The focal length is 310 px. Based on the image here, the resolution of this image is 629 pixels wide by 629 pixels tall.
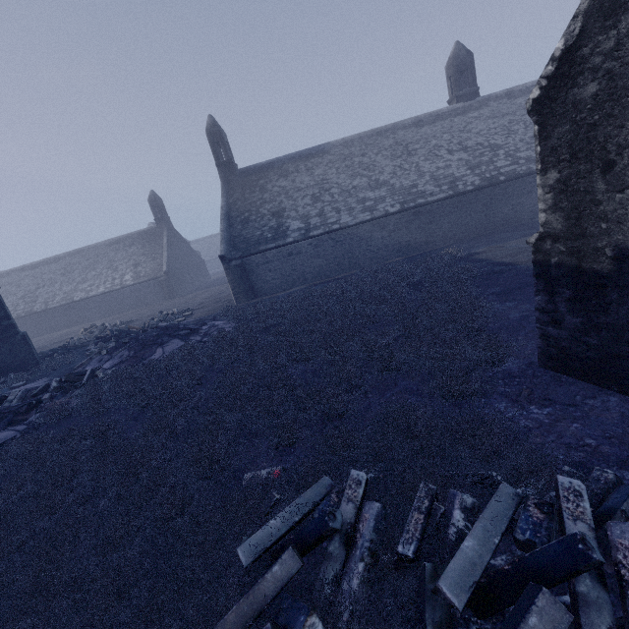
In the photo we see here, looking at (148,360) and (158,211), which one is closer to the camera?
(148,360)

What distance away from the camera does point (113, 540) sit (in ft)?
12.7

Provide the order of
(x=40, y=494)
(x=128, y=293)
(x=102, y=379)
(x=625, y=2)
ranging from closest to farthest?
(x=625, y=2), (x=40, y=494), (x=102, y=379), (x=128, y=293)

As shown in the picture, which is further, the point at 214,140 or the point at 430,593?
the point at 214,140

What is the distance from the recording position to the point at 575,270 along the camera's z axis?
4.39 meters

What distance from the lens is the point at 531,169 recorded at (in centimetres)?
1916

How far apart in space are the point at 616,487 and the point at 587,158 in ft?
12.0

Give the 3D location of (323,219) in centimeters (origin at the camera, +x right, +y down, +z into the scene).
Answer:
(60, -610, 2023)

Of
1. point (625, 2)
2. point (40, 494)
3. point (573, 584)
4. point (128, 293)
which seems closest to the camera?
point (573, 584)

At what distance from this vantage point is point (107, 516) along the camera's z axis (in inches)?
177

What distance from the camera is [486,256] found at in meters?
14.3

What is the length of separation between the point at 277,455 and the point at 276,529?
182cm

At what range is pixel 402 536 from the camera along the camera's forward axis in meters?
2.93

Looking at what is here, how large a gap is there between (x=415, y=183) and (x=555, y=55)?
58.6 feet

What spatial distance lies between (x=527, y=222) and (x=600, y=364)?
18906 millimetres

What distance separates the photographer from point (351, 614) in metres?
2.51

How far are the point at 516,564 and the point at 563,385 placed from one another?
3436mm

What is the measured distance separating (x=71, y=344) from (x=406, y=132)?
2844 cm

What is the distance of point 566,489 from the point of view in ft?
9.04

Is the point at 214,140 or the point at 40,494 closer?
the point at 40,494

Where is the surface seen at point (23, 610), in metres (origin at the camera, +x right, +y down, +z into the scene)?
(-3.11, 3.16, 3.36)

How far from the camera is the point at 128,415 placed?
7.62 meters

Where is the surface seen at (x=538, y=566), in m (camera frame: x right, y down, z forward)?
(1.65, 1.86, 2.32)
